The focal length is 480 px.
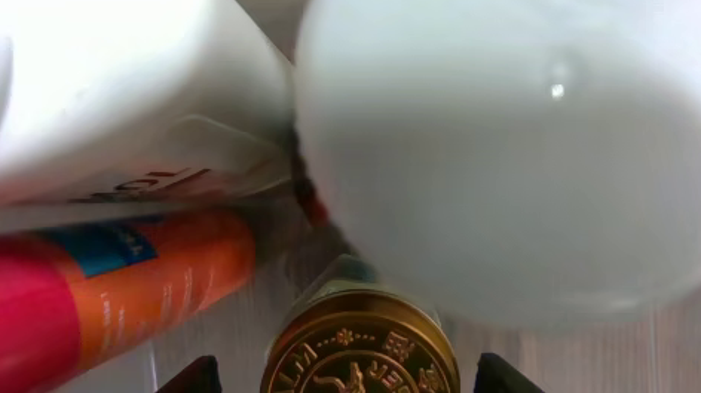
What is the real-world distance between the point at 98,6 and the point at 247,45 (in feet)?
0.075

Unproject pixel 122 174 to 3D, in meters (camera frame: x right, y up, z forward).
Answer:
(-0.031, 0.003, 0.066)

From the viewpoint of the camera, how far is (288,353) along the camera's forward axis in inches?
3.50

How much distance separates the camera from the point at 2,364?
6.0 cm

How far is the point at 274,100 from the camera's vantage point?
8.3 cm

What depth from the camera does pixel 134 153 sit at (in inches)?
2.39

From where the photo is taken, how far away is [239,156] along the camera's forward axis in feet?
0.286

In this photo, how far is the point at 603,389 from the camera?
0.465 feet

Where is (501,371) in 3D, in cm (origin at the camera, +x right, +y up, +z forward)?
(2.6, -3.1, 8.3)

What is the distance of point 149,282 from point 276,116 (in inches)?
1.59

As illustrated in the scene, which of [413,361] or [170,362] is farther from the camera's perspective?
[170,362]

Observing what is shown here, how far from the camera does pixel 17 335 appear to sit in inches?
2.47

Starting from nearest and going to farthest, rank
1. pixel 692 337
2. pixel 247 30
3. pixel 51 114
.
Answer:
1. pixel 51 114
2. pixel 247 30
3. pixel 692 337

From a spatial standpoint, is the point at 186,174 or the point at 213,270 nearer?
the point at 186,174

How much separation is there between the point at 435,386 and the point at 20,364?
0.215 ft

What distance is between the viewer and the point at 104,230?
88 mm

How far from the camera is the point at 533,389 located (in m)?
0.076

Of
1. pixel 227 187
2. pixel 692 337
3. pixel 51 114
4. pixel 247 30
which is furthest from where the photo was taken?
pixel 692 337

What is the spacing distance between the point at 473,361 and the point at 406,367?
0.067m

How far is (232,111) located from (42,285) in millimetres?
37

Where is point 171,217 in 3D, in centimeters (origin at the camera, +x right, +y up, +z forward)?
(-4.2, -0.5, 11.2)

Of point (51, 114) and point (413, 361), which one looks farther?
point (413, 361)

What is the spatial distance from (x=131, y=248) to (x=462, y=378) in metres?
0.105
